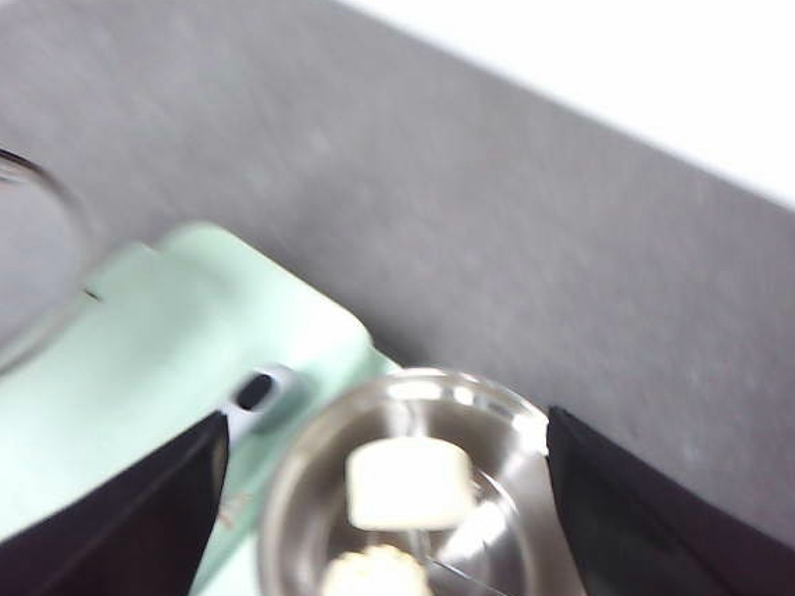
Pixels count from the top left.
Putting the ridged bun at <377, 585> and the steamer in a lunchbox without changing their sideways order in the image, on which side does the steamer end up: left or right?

right

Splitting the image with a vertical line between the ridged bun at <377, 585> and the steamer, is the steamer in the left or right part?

right

